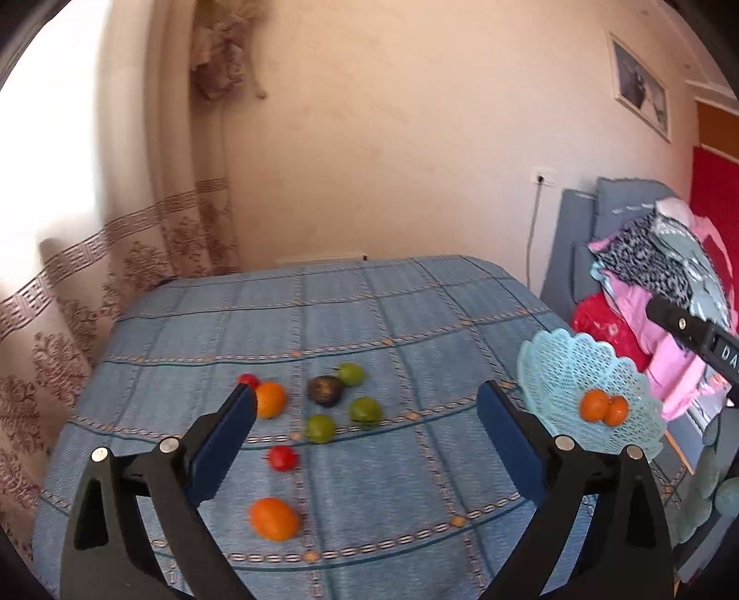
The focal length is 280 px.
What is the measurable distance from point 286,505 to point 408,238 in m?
1.218

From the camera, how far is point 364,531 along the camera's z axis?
180mm

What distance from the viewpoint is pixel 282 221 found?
1148 mm

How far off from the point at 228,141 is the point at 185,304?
2.770ft

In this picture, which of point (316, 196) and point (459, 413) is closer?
point (459, 413)

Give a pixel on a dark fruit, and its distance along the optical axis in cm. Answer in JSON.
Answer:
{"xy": [326, 391], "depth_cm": 29.3}

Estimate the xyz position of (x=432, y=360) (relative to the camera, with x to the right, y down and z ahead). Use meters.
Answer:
(0.086, 0.071, 0.356)

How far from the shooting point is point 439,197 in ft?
3.905

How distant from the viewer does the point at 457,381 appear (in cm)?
32.4

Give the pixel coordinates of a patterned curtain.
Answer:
[69, 323]

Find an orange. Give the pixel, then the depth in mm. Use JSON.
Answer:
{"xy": [274, 519], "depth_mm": 164}

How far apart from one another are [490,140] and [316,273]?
3.585 ft

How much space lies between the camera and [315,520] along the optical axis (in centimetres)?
18.7

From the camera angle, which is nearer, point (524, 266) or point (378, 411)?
point (378, 411)

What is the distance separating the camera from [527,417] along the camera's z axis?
0.255 ft

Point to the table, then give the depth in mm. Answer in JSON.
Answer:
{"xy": [323, 300], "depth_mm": 482}

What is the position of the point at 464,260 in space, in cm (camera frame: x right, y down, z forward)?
(22.9, -10.4, 62.9)

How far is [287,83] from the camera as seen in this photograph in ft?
2.765

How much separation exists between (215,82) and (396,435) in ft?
3.557

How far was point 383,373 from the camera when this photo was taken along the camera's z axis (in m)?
0.342

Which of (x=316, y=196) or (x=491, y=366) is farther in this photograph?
(x=316, y=196)
